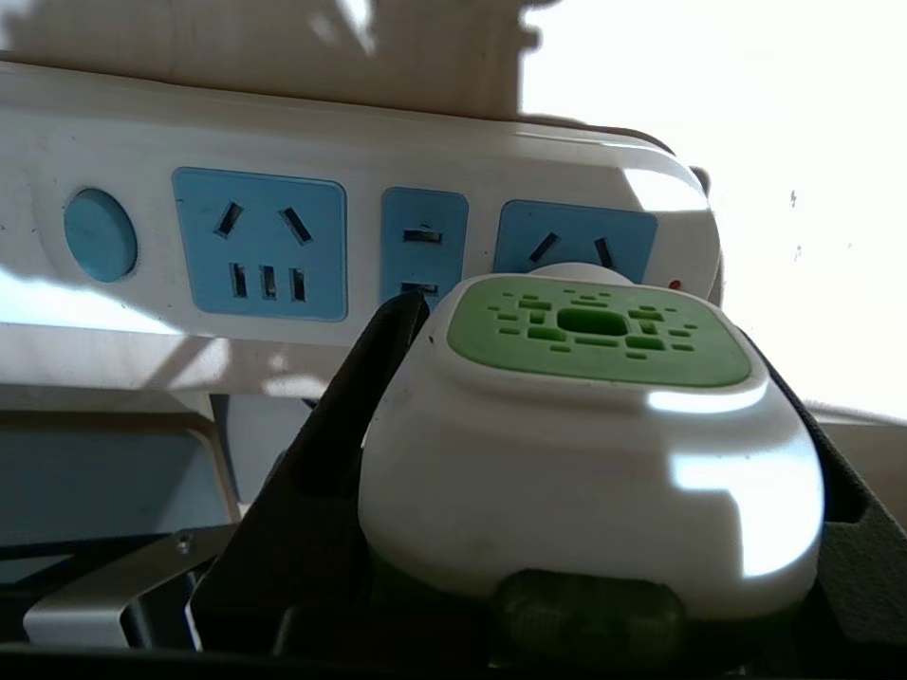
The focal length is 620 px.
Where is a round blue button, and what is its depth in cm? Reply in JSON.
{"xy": [99, 235], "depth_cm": 14.5}
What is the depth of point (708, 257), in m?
0.15
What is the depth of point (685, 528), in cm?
6.7
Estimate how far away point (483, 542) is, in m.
0.07
